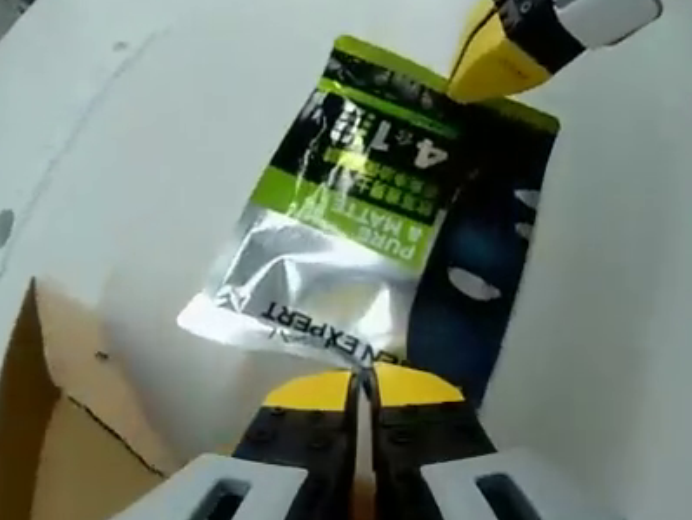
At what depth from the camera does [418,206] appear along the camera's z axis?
0.148 metres

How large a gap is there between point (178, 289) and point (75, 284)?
0.091 m

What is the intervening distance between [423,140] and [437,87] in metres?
0.028

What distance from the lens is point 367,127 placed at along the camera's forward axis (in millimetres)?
155

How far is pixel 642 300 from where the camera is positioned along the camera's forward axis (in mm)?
150

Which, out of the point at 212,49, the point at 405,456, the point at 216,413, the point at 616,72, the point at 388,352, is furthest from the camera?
the point at 212,49

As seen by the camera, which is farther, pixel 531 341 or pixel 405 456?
pixel 531 341

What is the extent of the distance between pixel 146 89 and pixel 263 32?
0.347 feet

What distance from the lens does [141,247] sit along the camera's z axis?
199 mm

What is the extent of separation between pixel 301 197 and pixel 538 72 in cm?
10.6

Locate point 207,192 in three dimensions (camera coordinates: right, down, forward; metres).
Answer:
(-0.082, -0.038, 0.203)

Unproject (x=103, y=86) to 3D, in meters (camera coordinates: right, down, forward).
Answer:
(-0.226, -0.147, 0.254)

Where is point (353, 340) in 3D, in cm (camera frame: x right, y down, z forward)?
(0.3, 3.1, 14.1)

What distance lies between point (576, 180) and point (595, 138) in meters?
0.038

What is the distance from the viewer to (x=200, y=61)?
240 mm

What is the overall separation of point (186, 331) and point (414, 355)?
0.118 metres

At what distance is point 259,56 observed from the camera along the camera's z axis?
0.759 feet

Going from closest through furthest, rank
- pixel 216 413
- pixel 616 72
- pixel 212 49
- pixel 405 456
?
pixel 405 456 < pixel 216 413 < pixel 616 72 < pixel 212 49

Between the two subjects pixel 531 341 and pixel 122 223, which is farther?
pixel 122 223

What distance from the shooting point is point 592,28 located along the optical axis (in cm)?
7.5

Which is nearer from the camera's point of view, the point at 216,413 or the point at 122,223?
the point at 216,413

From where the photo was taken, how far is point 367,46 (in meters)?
0.155

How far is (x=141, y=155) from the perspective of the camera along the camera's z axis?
0.220 meters
